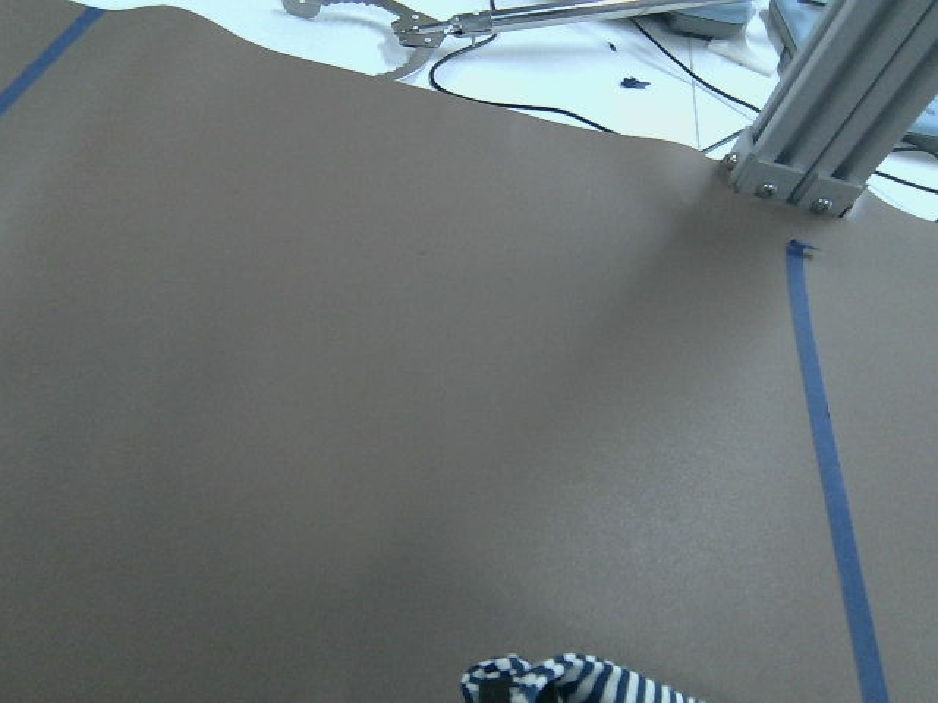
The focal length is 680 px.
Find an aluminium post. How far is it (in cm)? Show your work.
Pixel: (834, 119)
Edge pixels: (788, 60), (900, 142)
Apparent size = √((900 − 788)² + (142 − 60)²) = 139 px
Actual size ≈ 6.9 cm
Distance = focal length × actual size ÷ apparent size = 680 × 6.9 ÷ 139 = 33.8 cm
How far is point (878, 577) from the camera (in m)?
0.26
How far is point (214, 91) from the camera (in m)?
0.35
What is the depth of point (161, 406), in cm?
24.6
